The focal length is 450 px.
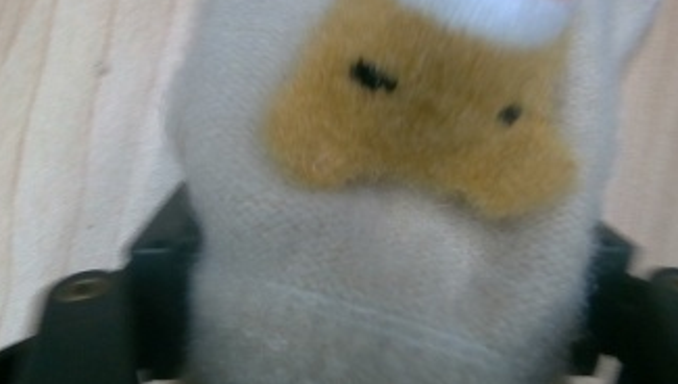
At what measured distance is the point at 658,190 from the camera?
0.110 m

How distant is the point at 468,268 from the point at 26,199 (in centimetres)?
10.3

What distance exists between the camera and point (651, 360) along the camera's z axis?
65 mm

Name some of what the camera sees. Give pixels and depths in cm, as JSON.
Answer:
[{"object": "glove cuff", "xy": [376, 305], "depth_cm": 7.4}]

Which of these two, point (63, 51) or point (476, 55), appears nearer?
point (476, 55)

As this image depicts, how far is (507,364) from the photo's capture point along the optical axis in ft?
0.241

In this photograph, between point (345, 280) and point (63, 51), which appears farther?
point (63, 51)

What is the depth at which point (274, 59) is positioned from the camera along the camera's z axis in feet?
0.269

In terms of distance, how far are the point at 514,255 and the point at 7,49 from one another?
131 mm

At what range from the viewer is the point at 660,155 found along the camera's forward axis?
0.369 ft

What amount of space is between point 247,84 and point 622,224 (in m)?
0.092

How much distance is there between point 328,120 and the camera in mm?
77

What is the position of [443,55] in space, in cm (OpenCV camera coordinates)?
(1.7, -2.2, 7.5)

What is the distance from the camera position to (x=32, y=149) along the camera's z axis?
0.110 meters

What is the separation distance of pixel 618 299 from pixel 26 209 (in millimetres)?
127

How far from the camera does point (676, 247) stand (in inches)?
4.23

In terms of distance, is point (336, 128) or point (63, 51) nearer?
point (336, 128)

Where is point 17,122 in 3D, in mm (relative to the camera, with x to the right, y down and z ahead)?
(-81, -18, 111)
